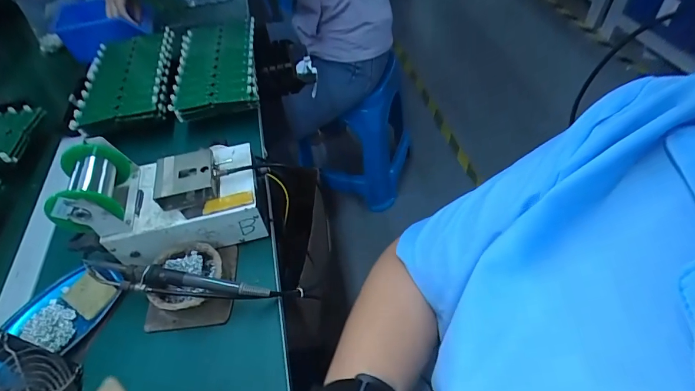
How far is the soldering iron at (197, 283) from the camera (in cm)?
42.0
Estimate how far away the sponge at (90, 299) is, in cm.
45.2
